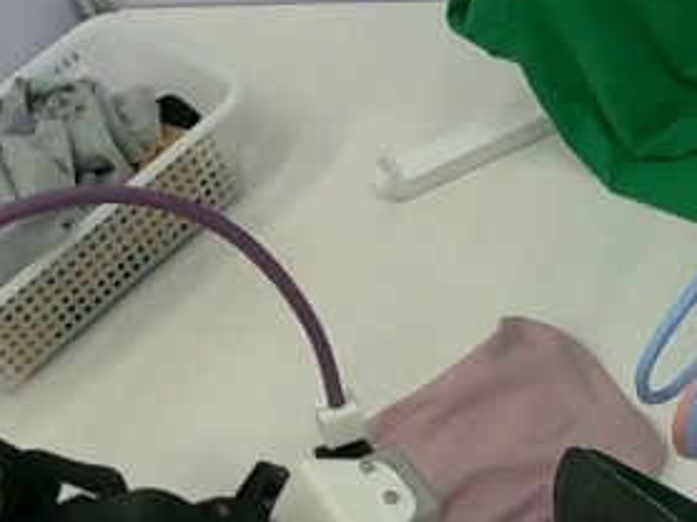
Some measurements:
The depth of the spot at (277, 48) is 990 mm.
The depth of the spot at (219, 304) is 769 mm.
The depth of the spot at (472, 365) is 641 mm.
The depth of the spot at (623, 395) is 601 mm.
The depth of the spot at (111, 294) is 798 mm.
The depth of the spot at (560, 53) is 657 mm.
